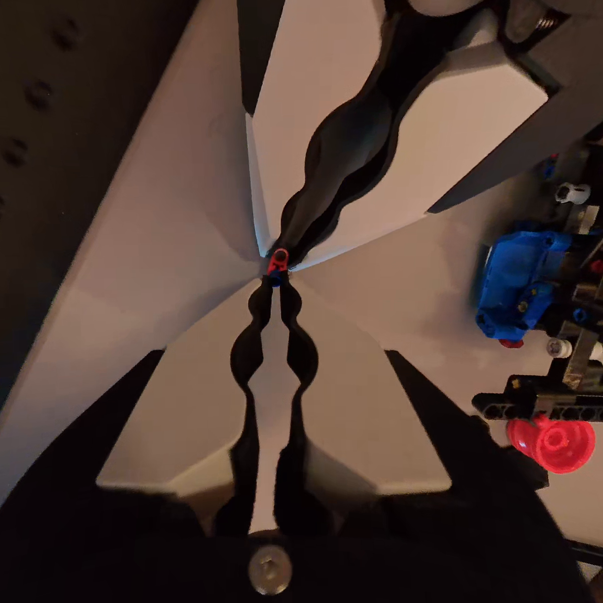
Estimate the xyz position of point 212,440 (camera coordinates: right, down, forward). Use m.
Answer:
(-0.017, 0.027, 0.069)

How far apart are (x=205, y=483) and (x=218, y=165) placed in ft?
0.422

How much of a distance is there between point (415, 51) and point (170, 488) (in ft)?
0.417

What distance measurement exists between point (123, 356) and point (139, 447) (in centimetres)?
11.3

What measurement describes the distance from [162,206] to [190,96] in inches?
1.74

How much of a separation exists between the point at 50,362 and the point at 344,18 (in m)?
0.172

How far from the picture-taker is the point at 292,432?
0.080 metres

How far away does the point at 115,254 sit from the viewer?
15.5cm

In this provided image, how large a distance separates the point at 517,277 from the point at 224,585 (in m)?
0.176

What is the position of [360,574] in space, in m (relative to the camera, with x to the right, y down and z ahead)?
(0.008, 0.036, 0.048)

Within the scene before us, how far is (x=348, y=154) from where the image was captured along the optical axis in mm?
162

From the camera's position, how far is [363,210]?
0.403ft

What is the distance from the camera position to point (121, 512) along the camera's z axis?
56 mm

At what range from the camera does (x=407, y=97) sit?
3.78 inches

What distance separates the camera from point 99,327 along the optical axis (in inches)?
6.34

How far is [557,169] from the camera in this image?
0.158 metres

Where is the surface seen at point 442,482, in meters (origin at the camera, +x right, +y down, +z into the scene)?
(0.024, 0.032, 0.066)

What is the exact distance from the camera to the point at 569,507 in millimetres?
228
